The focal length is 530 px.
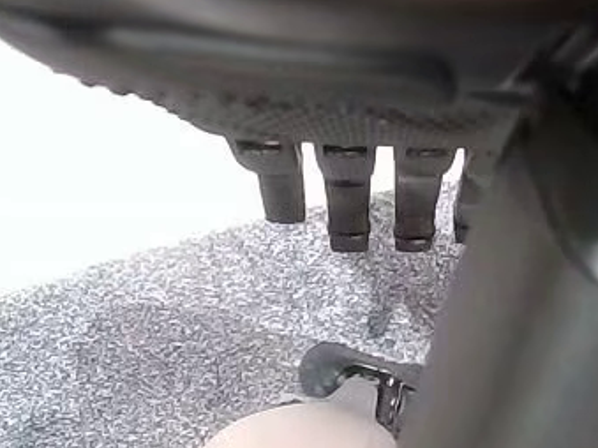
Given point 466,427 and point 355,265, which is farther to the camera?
point 355,265

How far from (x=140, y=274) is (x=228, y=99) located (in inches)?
18.45

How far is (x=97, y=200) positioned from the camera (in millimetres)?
529

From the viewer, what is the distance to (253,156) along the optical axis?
0.15 metres

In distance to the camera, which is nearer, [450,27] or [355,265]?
[450,27]

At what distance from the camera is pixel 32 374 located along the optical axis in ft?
1.69

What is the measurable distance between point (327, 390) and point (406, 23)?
17.57 inches

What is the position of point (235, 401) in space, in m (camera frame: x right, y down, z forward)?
(-0.060, 0.167, 0.497)

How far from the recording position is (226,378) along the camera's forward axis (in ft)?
1.64

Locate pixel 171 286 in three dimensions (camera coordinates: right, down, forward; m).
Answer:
(-0.117, 0.060, 0.515)

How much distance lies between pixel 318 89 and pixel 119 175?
19.41 inches

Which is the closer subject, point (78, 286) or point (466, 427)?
point (466, 427)

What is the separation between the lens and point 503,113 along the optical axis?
0.07 meters

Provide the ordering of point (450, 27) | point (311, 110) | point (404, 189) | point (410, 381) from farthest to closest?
point (410, 381), point (404, 189), point (311, 110), point (450, 27)

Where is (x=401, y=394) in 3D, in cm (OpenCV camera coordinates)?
(8.6, 14.5, 43.5)

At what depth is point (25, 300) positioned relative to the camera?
20.69 inches

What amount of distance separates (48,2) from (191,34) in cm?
1.4

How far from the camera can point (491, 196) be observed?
63mm

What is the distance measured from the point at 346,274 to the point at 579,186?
452mm

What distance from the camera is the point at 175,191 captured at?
52.2 cm

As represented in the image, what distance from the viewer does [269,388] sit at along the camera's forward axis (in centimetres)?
49.5

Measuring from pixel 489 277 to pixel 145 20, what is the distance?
45 millimetres

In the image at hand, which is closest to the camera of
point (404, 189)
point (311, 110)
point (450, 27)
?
point (450, 27)
